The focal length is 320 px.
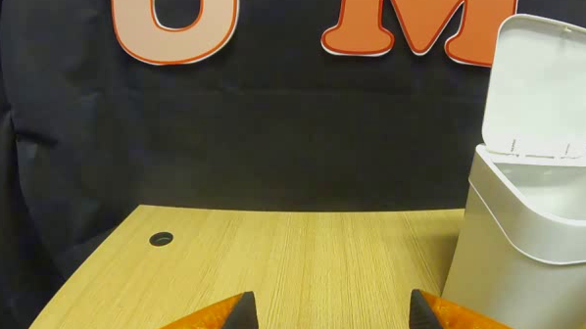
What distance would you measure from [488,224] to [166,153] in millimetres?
575

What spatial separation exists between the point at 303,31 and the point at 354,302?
0.497m

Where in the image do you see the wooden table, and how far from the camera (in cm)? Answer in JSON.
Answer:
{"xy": [293, 266], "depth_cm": 53.2}

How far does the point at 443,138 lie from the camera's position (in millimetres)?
556

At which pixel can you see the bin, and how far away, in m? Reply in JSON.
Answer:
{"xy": [548, 266], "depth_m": 0.187}

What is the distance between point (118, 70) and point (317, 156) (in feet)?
1.443

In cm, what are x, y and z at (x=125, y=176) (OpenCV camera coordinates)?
(-37.8, 3.1, 63.6)

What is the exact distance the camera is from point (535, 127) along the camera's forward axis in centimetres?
30.7

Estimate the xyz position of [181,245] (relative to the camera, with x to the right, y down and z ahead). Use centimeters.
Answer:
(-22.9, 18.4, 59.0)

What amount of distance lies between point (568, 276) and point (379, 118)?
42.8 centimetres

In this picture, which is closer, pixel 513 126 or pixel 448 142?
pixel 513 126

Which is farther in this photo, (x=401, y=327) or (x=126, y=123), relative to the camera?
(x=126, y=123)

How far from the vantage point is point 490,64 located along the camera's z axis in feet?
1.493

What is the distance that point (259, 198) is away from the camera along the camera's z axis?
2.148 ft

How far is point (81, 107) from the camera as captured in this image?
21.47 inches

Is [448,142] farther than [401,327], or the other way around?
[448,142]

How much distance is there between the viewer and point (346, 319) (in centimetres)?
40.9

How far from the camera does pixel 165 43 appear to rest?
0.478 metres

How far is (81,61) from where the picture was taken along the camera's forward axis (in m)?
0.498
